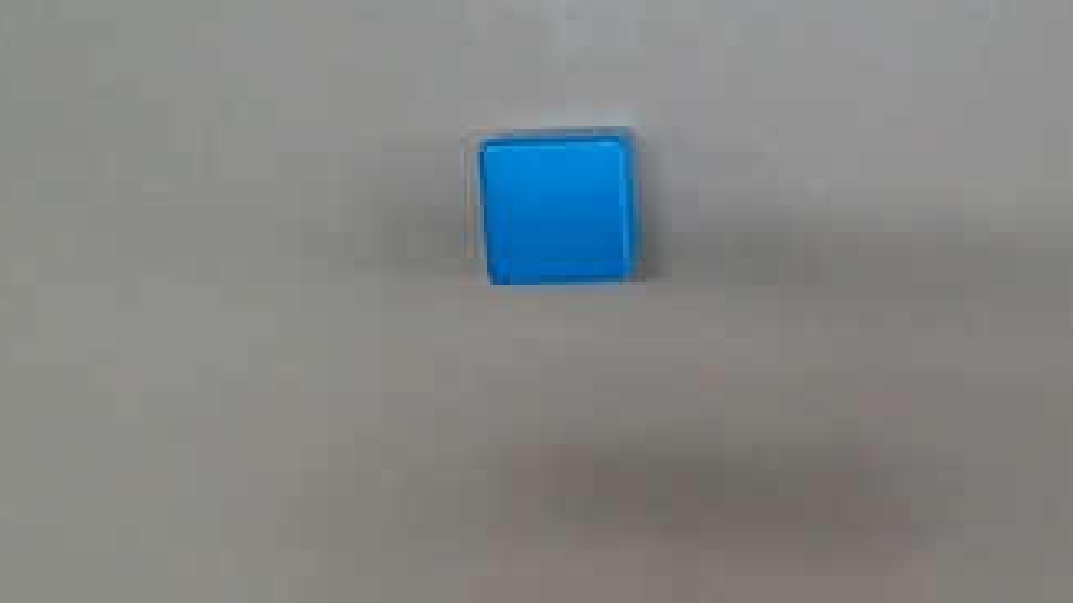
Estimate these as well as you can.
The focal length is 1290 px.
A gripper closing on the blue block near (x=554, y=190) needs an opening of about 5 cm.
